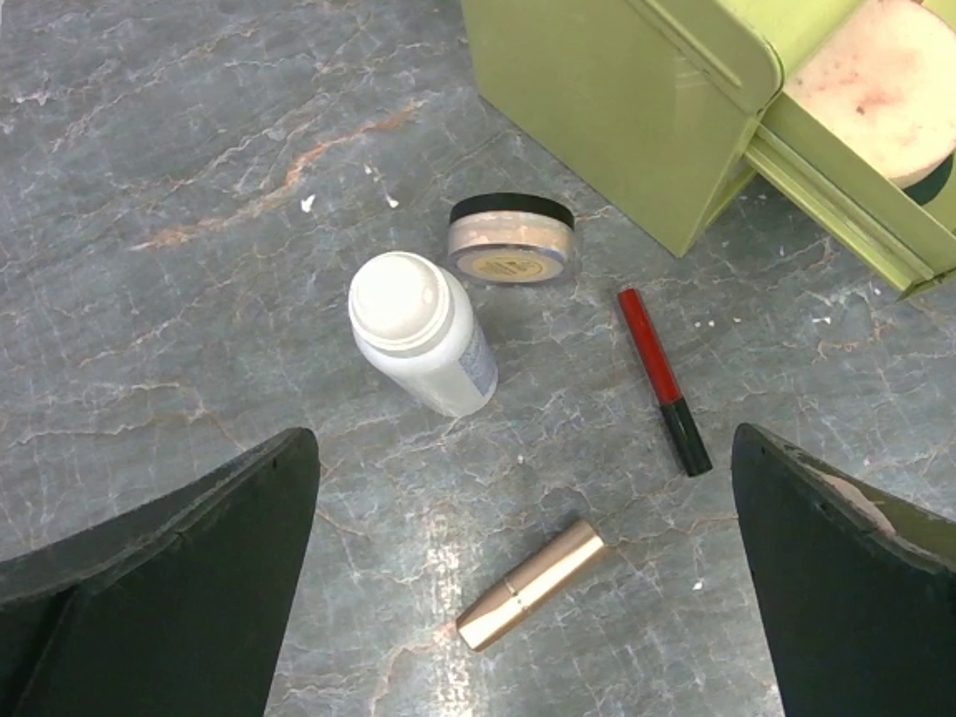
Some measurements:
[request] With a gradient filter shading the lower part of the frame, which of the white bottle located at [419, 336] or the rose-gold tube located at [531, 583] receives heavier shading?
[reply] the rose-gold tube
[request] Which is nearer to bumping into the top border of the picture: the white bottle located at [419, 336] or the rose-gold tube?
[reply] the white bottle
